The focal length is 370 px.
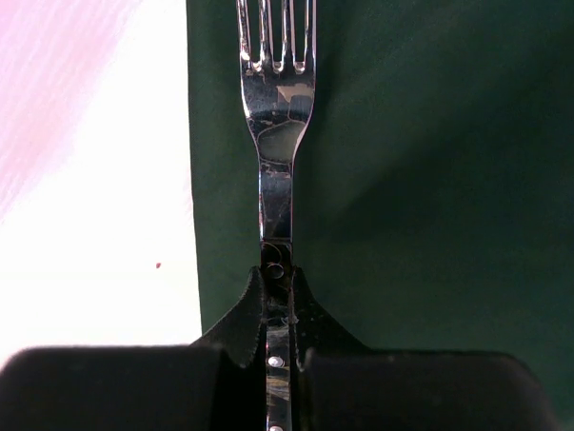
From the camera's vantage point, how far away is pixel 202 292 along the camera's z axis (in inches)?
7.27

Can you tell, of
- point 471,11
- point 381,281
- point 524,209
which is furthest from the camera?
point 381,281

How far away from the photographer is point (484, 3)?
0.398 feet

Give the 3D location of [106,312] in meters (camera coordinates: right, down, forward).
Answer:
(-0.099, 0.053, 0.202)

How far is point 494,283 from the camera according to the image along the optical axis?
6.49 inches

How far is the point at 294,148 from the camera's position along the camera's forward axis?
0.126 meters

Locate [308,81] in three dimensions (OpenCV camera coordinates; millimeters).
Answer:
(7, -43, 120)

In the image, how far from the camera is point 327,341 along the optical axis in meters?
0.071

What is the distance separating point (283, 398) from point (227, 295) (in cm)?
5.9

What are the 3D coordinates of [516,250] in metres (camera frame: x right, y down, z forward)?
(0.097, 0.015, 0.157)

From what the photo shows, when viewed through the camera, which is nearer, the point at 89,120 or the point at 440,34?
the point at 440,34

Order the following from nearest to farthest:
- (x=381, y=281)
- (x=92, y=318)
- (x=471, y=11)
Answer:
(x=471, y=11)
(x=381, y=281)
(x=92, y=318)

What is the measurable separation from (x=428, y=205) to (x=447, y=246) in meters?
0.022

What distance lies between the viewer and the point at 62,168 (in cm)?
16.7

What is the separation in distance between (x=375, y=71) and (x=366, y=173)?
0.039 m

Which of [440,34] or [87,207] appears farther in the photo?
[87,207]

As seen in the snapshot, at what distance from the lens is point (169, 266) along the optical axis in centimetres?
18.3

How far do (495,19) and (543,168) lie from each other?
59mm

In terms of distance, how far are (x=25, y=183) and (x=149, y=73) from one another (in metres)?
0.085

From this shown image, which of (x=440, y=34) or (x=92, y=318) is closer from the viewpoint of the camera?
(x=440, y=34)

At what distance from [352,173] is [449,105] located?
4.3 cm

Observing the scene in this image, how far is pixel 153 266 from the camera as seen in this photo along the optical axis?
0.606 ft

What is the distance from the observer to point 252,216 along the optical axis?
16.3 cm
